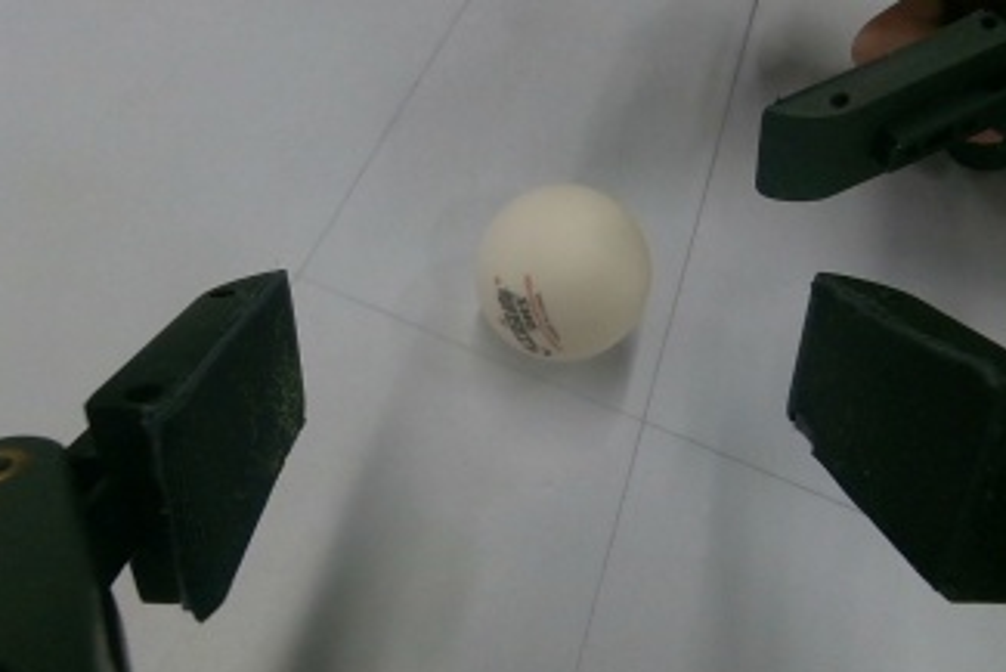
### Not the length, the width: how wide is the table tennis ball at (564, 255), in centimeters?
around 3.7 centimeters

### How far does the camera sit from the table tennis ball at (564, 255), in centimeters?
around 13.8 centimeters

